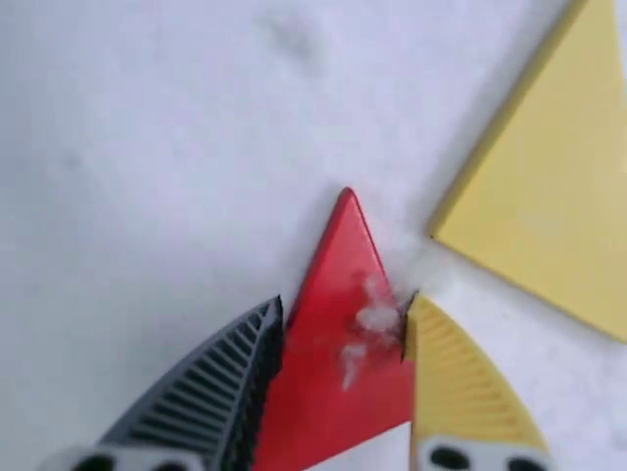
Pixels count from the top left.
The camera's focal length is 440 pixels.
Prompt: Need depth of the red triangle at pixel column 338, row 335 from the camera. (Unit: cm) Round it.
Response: 12

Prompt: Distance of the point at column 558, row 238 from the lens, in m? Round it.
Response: 0.10

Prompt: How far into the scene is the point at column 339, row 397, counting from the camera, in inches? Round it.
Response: 5

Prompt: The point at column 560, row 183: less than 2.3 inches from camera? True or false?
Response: False

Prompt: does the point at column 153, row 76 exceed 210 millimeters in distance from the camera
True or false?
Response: False

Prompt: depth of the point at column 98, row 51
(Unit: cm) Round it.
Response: 11

